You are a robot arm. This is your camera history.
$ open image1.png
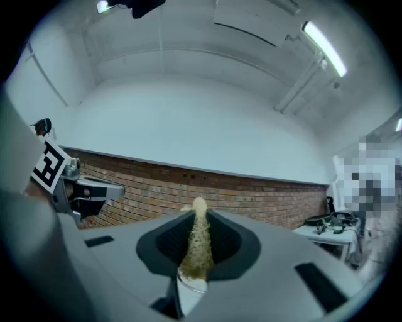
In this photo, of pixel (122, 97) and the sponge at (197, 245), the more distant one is pixel (122, 97).
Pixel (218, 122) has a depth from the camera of 1.01 m.
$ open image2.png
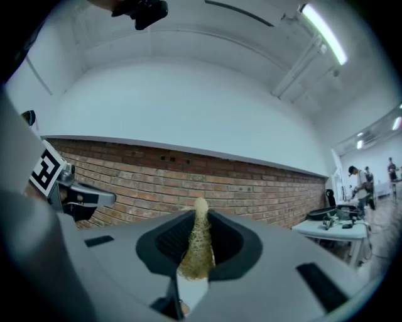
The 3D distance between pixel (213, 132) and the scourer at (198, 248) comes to 0.68 m.
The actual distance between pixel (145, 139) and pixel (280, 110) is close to 1.81 m.
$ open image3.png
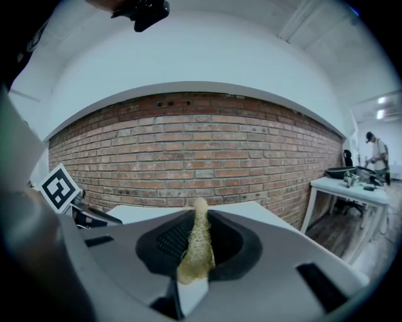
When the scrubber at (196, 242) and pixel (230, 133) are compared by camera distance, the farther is pixel (230, 133).
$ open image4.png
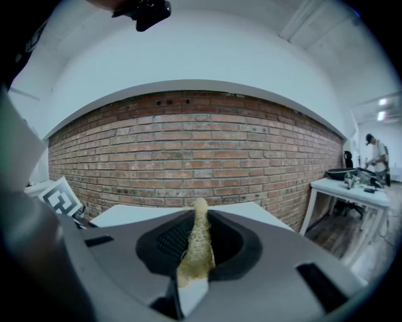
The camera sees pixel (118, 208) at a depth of 0.38 m.
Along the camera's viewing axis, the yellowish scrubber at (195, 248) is 0.08 m out.
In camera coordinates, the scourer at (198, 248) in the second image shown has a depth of 0.08 m.
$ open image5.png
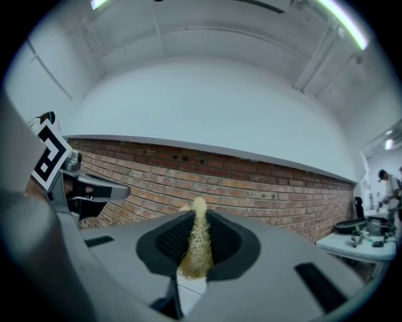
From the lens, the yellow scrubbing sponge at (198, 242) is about 0.09 m away.
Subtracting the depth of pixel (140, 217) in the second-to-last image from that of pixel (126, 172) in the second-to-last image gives 0.18 m.
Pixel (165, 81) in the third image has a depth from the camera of 0.41 m.
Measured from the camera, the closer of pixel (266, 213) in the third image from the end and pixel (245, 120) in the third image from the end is pixel (266, 213) in the third image from the end.
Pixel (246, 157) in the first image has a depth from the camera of 0.91 m.
